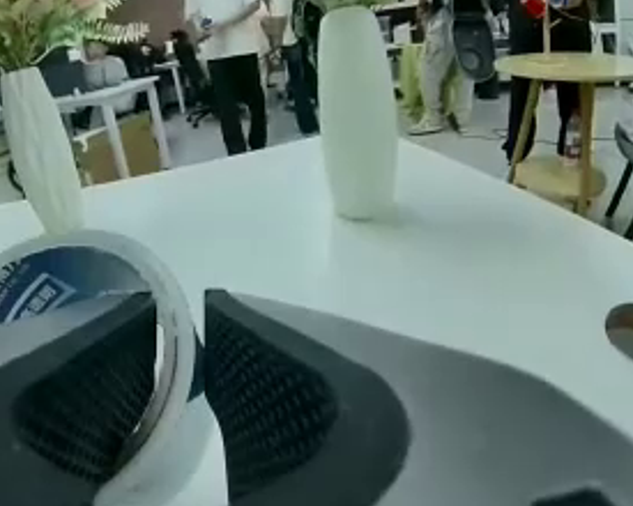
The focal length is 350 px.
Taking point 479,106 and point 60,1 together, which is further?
point 479,106

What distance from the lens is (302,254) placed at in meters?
0.337

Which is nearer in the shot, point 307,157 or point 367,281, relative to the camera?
point 367,281

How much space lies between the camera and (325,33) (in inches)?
11.05

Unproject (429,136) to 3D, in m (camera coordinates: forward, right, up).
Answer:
(2.698, 0.897, 0.826)

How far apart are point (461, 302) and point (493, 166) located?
2219 millimetres

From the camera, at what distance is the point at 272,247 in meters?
0.348

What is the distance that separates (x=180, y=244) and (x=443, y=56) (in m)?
2.674

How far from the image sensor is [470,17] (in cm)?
206.1

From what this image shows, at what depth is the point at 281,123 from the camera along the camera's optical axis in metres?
3.318

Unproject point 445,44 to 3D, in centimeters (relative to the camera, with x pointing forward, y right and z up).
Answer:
(230.3, 102.6, 137.6)

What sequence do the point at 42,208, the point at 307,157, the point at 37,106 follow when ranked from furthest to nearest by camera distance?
the point at 307,157, the point at 42,208, the point at 37,106

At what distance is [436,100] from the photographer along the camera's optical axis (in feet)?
8.668

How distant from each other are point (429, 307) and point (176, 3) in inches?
199.26

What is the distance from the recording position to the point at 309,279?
12.21 inches

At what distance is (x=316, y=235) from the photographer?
362 mm

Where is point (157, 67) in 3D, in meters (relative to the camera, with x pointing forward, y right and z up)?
(3.480, -1.837, 2.192)

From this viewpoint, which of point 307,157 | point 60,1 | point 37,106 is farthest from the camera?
point 307,157

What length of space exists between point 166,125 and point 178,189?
385.1cm

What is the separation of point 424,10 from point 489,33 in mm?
526

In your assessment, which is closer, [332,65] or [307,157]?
[332,65]

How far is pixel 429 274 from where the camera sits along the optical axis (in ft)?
1.007

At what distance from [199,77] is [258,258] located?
3751 millimetres
